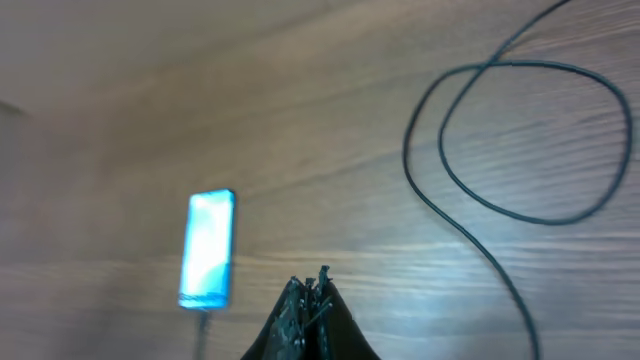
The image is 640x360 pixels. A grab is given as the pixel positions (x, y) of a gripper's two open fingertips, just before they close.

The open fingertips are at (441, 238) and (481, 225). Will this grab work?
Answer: Yes

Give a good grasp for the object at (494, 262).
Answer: [[440, 230], [460, 213]]

